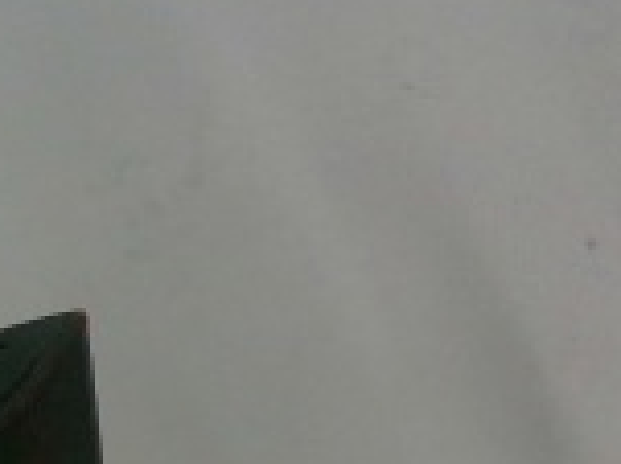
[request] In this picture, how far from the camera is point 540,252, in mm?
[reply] 217
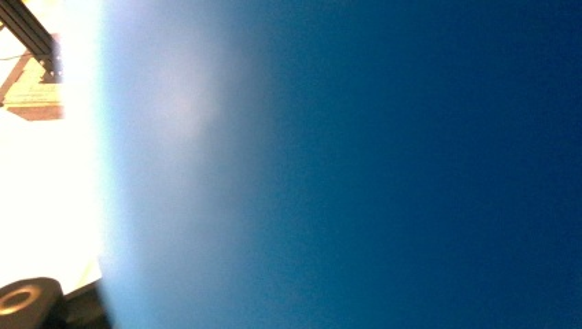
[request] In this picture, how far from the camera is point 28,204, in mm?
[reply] 307
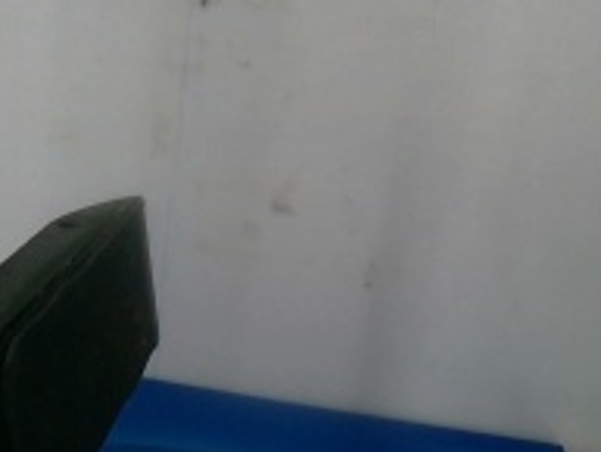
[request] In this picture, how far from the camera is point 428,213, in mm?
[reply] 238
